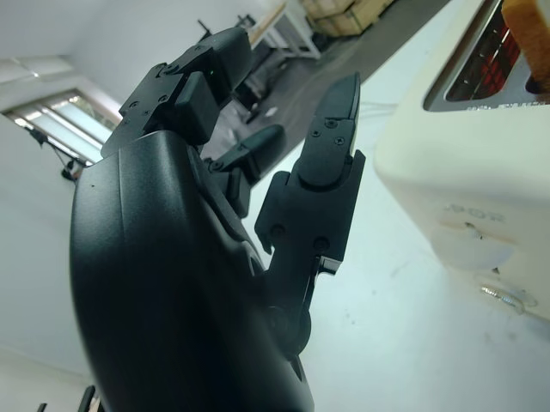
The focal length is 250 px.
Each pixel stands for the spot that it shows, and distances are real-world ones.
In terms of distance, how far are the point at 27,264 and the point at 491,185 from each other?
6.346 ft

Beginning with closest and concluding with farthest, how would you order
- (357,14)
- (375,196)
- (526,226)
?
1. (526,226)
2. (375,196)
3. (357,14)

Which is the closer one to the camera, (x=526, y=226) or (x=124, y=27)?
(x=526, y=226)

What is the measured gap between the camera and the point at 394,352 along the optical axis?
0.23m

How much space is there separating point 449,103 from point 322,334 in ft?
0.85

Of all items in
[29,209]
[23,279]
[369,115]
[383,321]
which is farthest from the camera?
[29,209]

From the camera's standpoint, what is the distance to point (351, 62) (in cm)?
225.9

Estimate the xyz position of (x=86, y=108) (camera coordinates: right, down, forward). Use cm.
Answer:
(-270.2, -134.9, 377.5)

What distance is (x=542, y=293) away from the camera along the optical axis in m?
0.14

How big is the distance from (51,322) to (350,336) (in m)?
1.59

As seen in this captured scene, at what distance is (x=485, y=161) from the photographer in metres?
0.11

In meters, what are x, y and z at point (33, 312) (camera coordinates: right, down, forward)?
(-1.145, 0.552, 1.221)

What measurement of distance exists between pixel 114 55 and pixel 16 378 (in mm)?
3854

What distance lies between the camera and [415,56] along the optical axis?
0.45 metres

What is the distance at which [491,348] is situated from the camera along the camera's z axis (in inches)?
7.39

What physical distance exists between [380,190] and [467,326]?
18.1 centimetres

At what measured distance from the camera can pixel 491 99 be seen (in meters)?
0.13

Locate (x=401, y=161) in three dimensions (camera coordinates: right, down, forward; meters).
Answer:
(0.075, -0.021, 0.143)

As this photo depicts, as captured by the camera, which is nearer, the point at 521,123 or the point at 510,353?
the point at 521,123

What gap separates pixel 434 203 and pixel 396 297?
161 millimetres

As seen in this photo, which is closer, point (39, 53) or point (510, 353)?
point (510, 353)

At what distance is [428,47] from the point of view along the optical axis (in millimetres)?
441

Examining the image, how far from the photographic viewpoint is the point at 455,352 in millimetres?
202
